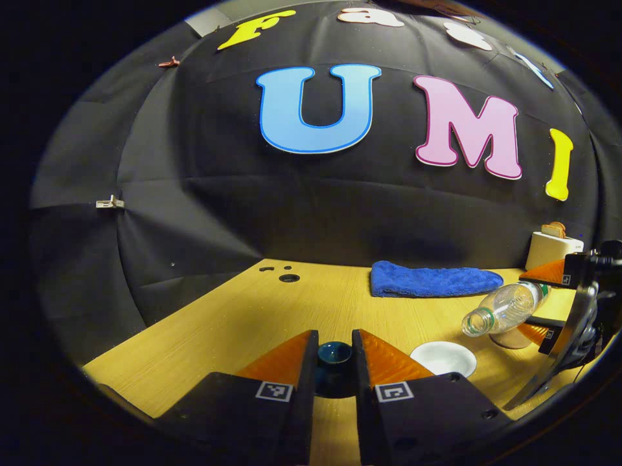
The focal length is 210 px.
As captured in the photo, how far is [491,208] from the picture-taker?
41.3cm

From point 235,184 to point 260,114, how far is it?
0.780 ft

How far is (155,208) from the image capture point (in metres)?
0.523

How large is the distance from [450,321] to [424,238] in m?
0.288

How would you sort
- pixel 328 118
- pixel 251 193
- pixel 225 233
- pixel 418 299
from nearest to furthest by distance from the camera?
pixel 418 299
pixel 328 118
pixel 251 193
pixel 225 233

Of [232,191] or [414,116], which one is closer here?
[414,116]

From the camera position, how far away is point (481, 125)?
331 millimetres

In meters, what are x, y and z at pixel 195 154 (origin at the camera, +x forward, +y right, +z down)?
(0.525, -0.365, -0.276)

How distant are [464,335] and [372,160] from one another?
0.481m

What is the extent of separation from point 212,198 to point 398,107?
0.606 metres

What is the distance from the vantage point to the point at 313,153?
0.479 m

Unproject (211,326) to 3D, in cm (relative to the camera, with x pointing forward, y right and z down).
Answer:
(29.7, -17.9, 18.4)

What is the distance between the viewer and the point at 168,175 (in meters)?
0.523

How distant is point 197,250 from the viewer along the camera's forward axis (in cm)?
62.6

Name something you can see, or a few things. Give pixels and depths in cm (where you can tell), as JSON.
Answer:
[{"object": "dark teacup lid", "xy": [334, 355], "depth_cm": 11.2}, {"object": "bottle", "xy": [503, 309]}, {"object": "wooden table", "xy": [227, 323], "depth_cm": 31.2}]

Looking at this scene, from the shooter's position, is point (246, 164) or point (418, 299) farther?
point (246, 164)

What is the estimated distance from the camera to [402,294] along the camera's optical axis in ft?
1.358

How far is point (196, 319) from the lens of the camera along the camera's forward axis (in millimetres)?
313
